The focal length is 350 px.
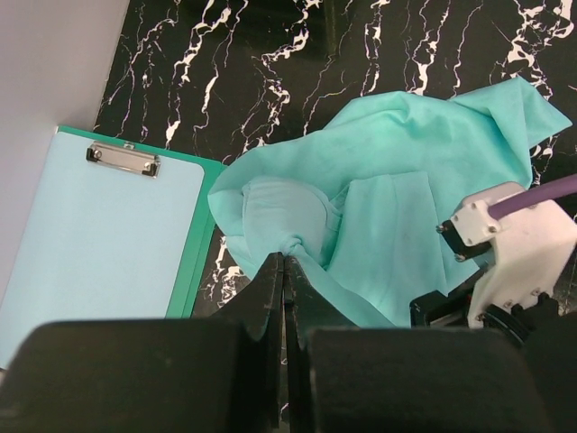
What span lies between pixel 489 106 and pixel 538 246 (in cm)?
23.2

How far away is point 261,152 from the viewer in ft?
1.19

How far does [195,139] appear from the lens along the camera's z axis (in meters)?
0.44

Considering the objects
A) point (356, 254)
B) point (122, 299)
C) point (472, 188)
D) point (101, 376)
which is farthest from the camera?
point (122, 299)

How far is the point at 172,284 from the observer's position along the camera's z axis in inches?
16.63

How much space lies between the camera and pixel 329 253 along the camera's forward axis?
341mm

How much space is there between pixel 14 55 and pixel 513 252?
0.51m

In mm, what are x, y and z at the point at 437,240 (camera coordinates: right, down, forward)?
(148, 21, 351)

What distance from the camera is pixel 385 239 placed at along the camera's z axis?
13.50 inches

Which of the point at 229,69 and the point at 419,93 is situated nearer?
the point at 419,93

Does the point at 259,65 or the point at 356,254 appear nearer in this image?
the point at 356,254

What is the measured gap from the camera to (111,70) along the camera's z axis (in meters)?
0.47

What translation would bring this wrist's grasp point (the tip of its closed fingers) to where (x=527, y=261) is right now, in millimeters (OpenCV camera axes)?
(119, 1, 21)

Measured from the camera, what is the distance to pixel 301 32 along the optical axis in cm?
42.6

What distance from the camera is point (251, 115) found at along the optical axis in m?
0.43

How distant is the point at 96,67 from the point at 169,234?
0.26 metres

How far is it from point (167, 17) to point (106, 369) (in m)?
0.53

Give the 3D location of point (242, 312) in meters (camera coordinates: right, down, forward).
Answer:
(-0.012, 0.023, 0.085)

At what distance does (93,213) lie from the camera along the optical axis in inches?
17.48

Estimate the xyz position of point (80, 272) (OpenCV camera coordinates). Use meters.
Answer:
(-0.264, 0.067, 0.440)

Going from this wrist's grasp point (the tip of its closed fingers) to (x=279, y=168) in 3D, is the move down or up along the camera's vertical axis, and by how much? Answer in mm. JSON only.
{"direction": "up", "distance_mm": 73}

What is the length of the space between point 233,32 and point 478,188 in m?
0.35

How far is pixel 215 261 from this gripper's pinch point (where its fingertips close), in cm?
28.6

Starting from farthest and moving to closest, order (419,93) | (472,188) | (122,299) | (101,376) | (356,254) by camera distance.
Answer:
1. (122,299)
2. (419,93)
3. (472,188)
4. (356,254)
5. (101,376)

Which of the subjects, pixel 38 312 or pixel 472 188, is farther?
pixel 38 312

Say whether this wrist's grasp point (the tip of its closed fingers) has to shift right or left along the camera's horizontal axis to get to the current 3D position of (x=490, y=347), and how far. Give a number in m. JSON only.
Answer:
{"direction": "right", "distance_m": 0.021}

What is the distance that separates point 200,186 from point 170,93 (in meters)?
0.13
